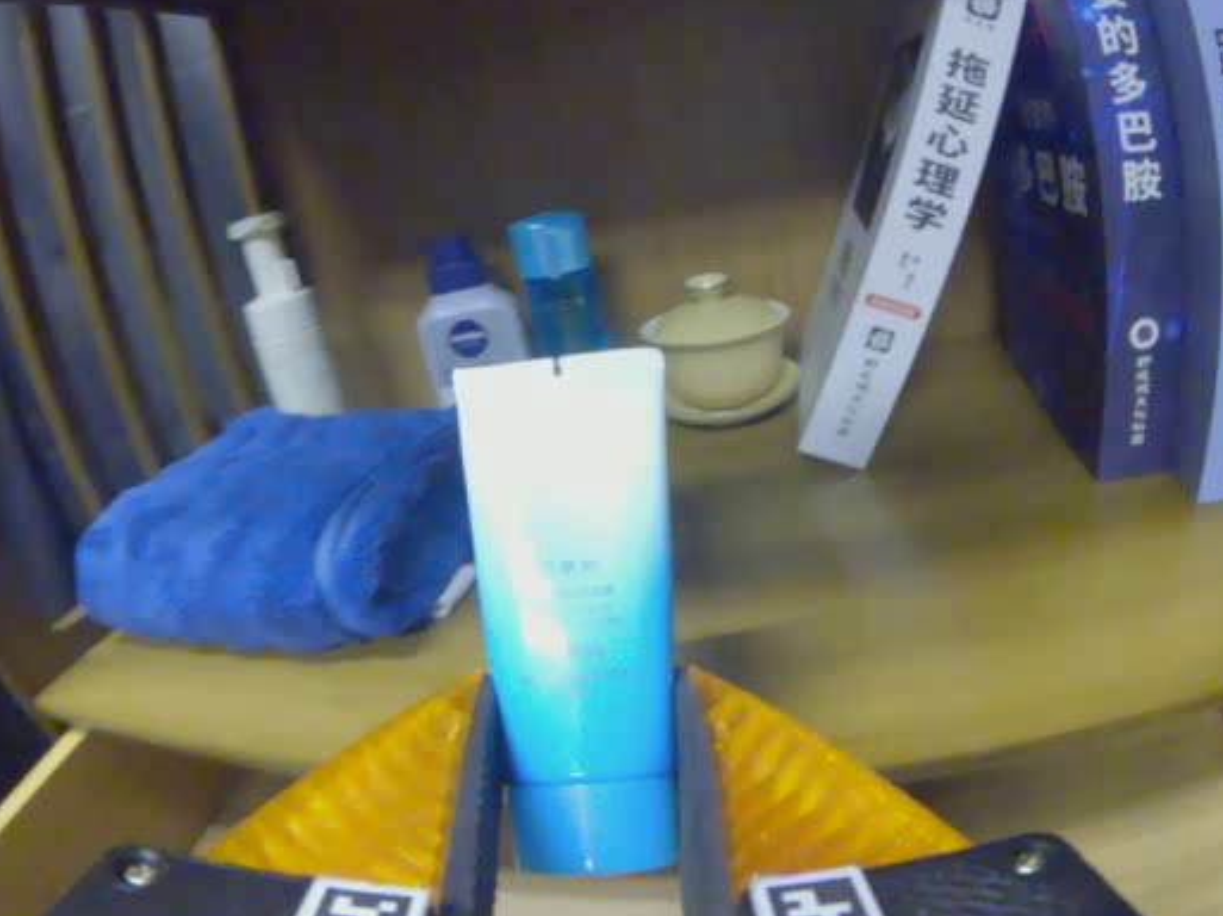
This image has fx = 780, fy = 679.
If a crop box centered on the white pump bottle seen at x=289, y=318 were slid until it was centered on the cream lidded cup, would it slide right or left?
Answer:
right
If the tube tows the books behind it, which way is the pair heading in the image, right or left?
Answer:
left
If the cream lidded cup's image x-coordinate (increasing rightward) were mistakenly reported using the books's, would the value be too large or too small?
Answer:
too large
Switching sharp focus from the cream lidded cup to the books, should the focus distance move nearer or farther?
Answer:
nearer
If a caption for this image read 'the white pump bottle seen at x=289, y=318 is on the right, the tube is on the left', would the caption contain an error?
Answer:
yes
